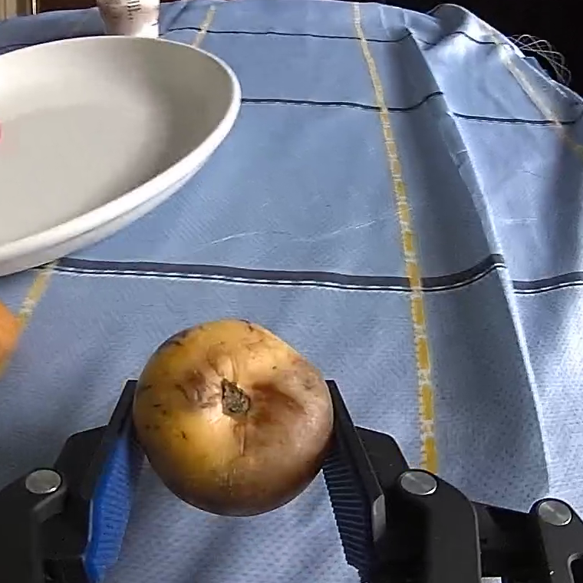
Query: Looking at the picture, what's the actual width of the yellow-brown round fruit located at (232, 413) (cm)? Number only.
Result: 4.3
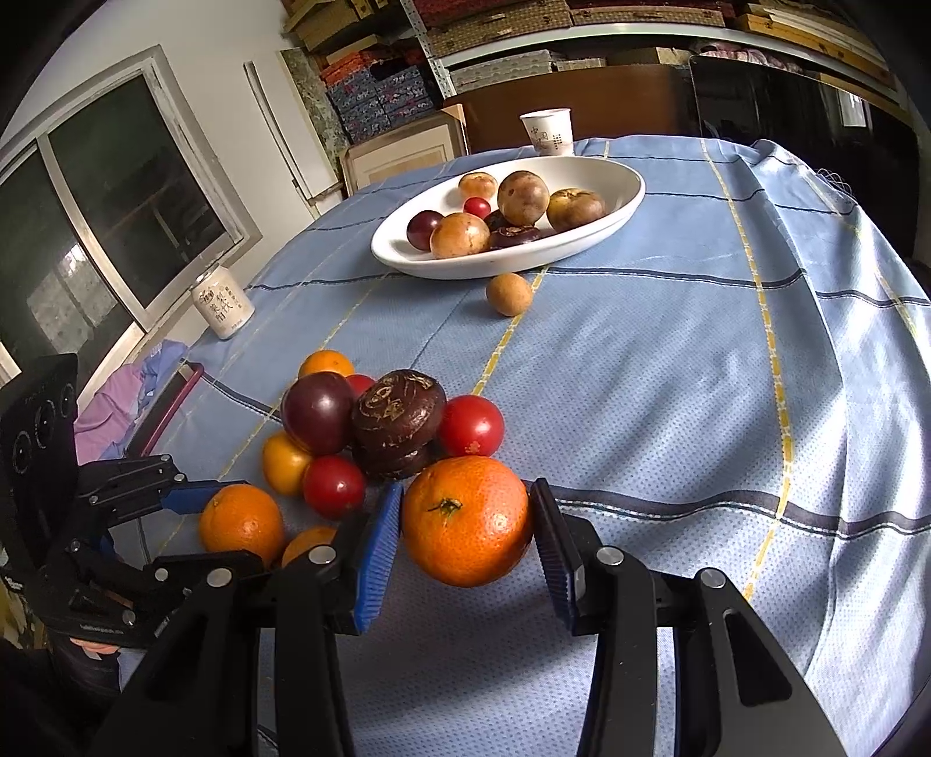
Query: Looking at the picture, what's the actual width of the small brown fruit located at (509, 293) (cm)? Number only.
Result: 2.7
